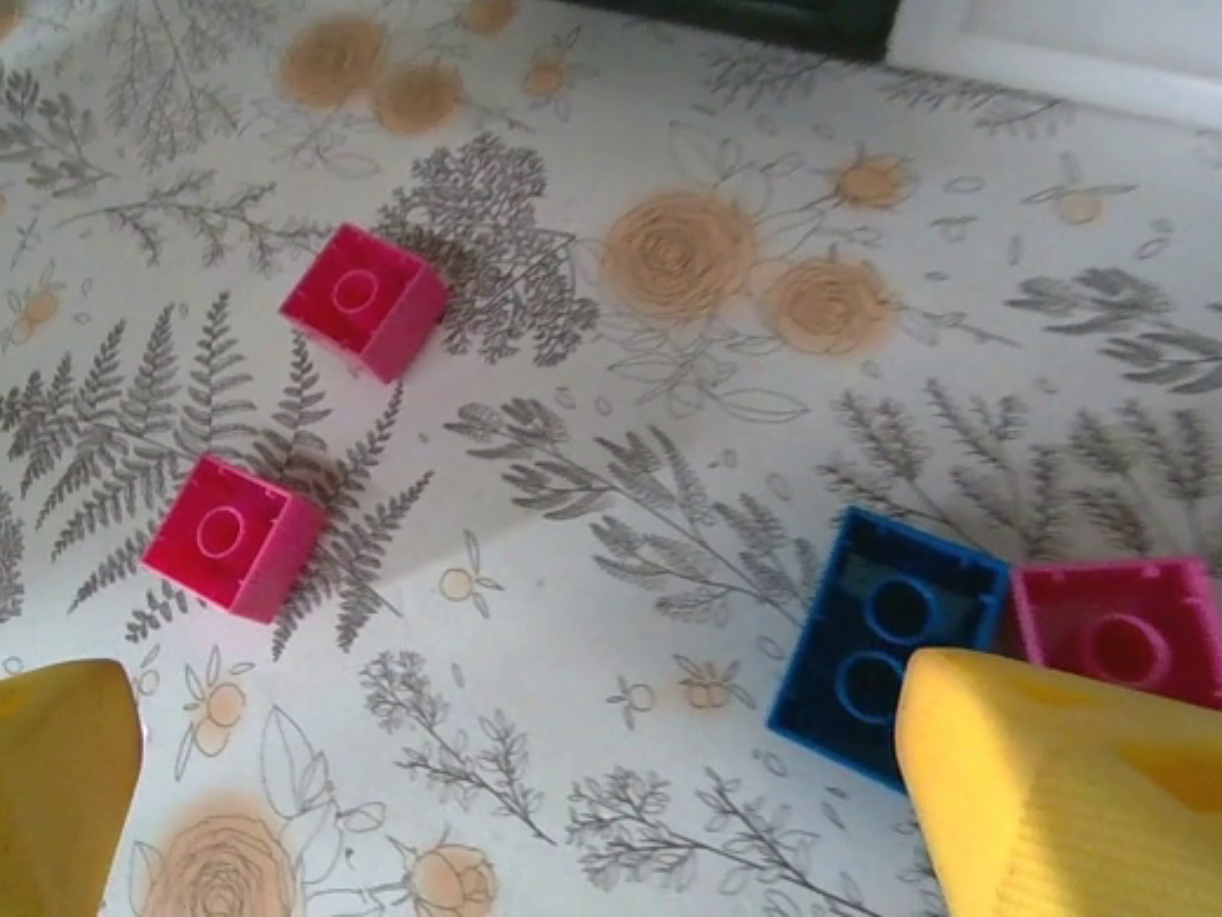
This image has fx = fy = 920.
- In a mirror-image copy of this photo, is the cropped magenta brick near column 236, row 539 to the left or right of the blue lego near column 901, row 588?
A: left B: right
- B
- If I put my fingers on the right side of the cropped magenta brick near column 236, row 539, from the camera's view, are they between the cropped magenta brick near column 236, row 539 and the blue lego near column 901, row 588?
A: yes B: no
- A
